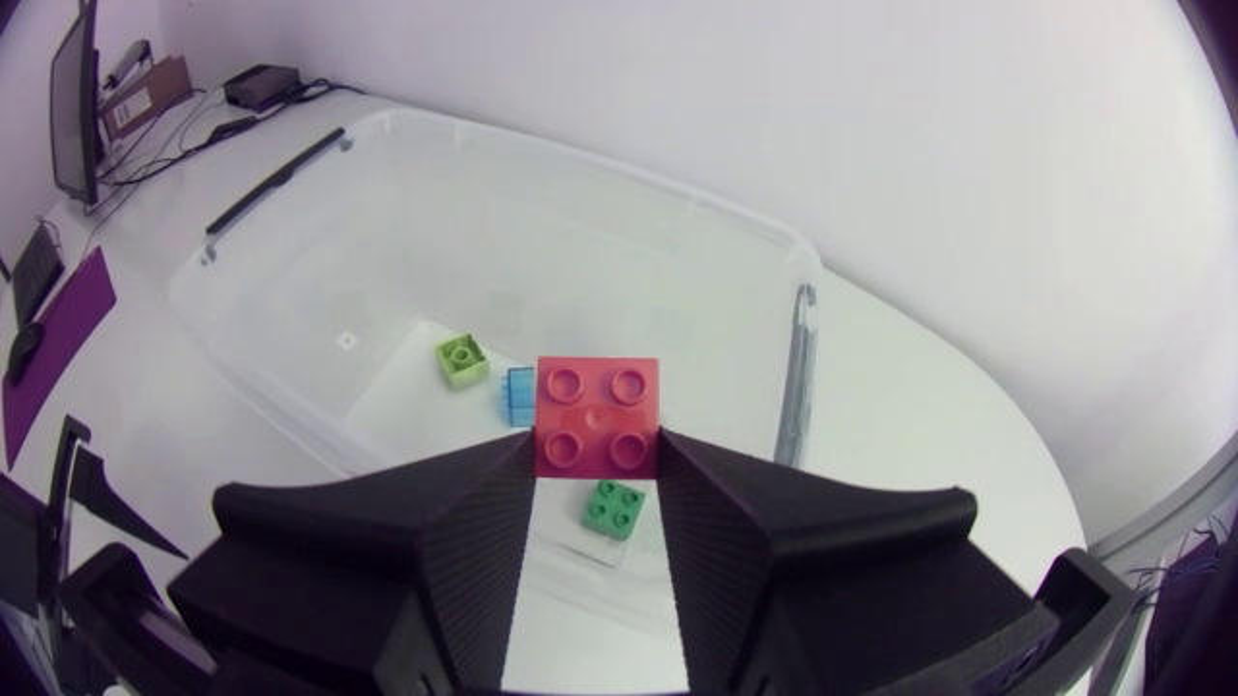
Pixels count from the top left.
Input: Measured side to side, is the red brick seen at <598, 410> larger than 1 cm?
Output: yes
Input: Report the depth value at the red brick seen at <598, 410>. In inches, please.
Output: 4 in
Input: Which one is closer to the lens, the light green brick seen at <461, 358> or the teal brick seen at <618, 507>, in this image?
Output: the teal brick
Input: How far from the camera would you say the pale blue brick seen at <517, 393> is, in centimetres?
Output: 29 cm
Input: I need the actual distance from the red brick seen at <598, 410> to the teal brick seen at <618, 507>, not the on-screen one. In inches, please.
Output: 7 in
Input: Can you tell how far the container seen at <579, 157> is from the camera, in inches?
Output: 9 in
